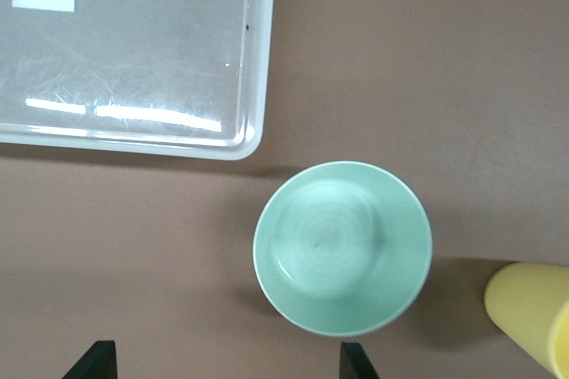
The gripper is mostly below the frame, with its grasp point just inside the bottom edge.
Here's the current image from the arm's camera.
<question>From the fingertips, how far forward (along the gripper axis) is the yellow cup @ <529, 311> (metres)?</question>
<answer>About 0.087 m along the axis.</answer>
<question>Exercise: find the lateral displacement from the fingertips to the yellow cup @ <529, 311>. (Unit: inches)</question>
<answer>7.5 in right.</answer>
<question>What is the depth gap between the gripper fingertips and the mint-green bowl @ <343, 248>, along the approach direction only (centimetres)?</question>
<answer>Approximately 14.0 cm.</answer>
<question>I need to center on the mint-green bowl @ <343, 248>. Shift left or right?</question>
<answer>Right, no doubt.</answer>
